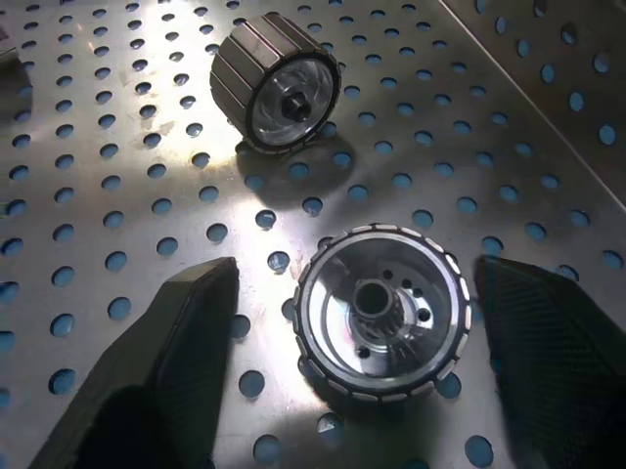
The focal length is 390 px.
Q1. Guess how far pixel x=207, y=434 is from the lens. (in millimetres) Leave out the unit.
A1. 80

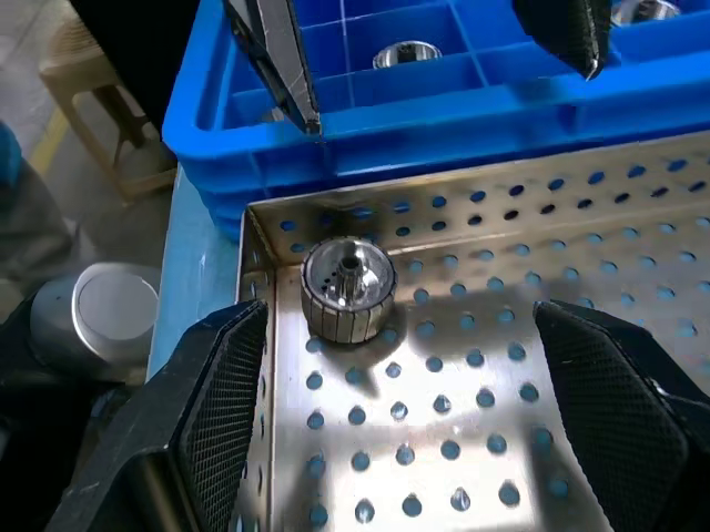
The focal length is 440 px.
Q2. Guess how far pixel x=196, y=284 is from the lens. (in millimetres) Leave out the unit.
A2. 201

